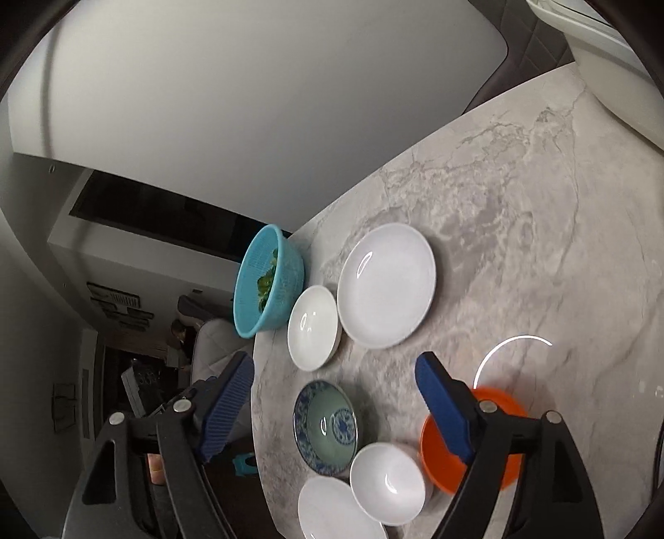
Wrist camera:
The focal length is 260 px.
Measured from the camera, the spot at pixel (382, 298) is 0.361 m away.
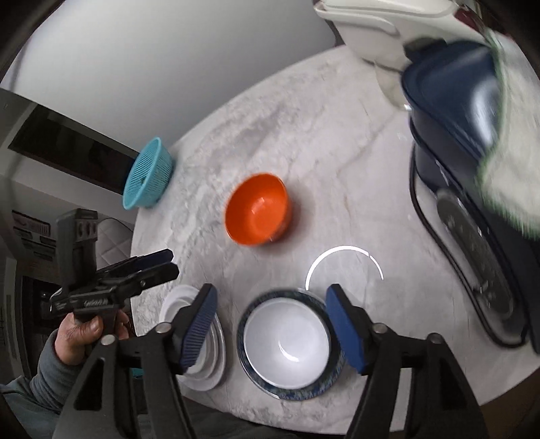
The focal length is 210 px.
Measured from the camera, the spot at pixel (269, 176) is 0.287 m away.
